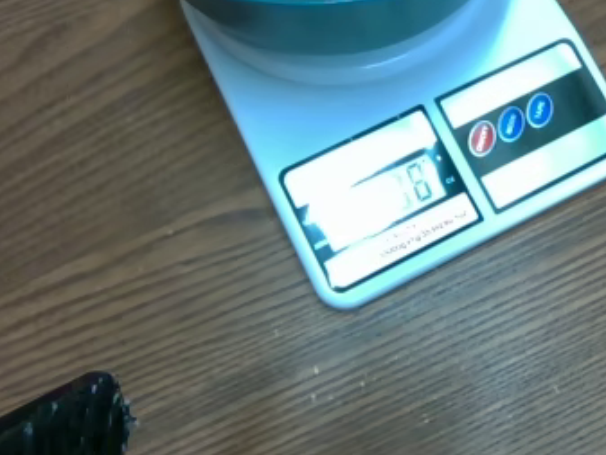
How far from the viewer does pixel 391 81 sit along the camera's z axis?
0.806 feet

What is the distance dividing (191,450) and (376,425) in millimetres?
74

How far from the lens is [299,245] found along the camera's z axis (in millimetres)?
240

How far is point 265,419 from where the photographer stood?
0.244m

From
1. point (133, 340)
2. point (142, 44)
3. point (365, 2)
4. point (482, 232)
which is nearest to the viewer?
point (365, 2)

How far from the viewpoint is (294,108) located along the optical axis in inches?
9.88

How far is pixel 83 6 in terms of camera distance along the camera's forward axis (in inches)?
12.13

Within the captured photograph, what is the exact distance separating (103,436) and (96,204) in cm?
19.6

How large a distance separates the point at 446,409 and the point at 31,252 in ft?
0.626

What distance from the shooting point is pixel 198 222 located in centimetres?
27.0

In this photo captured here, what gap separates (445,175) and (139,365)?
0.487 feet

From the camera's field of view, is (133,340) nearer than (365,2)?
No

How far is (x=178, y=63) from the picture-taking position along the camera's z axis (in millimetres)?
291

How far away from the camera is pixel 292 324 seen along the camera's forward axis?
251 mm

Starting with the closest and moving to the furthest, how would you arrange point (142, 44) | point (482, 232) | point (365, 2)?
point (365, 2) → point (482, 232) → point (142, 44)

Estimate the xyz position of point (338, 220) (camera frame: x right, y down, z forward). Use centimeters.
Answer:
(1.5, -0.3, 23.9)

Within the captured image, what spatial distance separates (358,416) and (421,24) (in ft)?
0.507

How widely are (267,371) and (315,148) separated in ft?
0.308

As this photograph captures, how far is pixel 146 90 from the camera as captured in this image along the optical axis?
29.0 cm

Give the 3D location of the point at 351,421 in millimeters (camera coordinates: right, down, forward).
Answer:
(20, 78, 238)

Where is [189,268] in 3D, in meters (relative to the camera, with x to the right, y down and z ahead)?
(-0.047, 0.017, 0.265)

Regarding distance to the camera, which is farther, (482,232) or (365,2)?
(482,232)

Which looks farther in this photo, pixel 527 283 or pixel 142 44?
pixel 142 44
